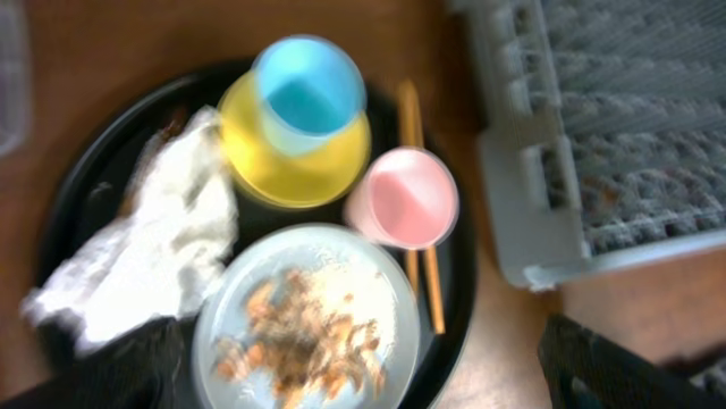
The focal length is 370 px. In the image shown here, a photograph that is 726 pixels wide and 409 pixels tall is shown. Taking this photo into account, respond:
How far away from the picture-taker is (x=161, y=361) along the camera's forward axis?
0.086 m

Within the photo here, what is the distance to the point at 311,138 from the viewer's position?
25.8cm

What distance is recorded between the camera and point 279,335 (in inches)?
12.01

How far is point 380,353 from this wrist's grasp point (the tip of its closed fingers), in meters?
0.256

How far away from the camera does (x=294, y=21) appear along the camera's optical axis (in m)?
0.371

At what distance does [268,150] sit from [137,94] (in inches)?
4.84

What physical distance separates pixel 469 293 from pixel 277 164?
22.5cm

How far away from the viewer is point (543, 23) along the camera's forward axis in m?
0.363

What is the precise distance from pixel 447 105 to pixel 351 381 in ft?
0.992

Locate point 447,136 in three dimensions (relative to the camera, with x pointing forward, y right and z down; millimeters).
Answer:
(410, 93, -76)

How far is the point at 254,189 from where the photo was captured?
29.4cm

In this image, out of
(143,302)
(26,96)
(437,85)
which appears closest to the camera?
(143,302)

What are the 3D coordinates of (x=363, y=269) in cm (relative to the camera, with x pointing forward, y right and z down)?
(33.4, -0.1, 5.9)

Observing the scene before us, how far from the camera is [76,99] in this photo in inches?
11.60

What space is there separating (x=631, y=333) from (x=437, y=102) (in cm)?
37.4

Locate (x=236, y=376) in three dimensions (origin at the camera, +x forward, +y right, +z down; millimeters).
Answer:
(291, -101, 136)

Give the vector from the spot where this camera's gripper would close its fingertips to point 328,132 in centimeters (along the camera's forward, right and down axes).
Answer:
(18.8, -2.7, -8.9)

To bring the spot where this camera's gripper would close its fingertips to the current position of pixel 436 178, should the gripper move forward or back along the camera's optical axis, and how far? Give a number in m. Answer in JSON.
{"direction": "forward", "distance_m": 0.211}

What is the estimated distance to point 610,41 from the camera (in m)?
0.429

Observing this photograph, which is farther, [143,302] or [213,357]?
[213,357]

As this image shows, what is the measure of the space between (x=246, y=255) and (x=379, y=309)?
5.04 inches

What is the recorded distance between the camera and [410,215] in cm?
32.8

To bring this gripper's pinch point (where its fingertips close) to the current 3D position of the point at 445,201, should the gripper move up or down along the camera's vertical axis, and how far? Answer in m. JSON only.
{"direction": "up", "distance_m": 0.036}

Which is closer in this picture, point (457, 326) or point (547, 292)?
point (457, 326)

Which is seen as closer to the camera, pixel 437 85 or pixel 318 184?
pixel 318 184

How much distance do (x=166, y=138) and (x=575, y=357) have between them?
324mm

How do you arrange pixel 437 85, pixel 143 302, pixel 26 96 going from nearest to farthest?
1. pixel 143 302
2. pixel 26 96
3. pixel 437 85
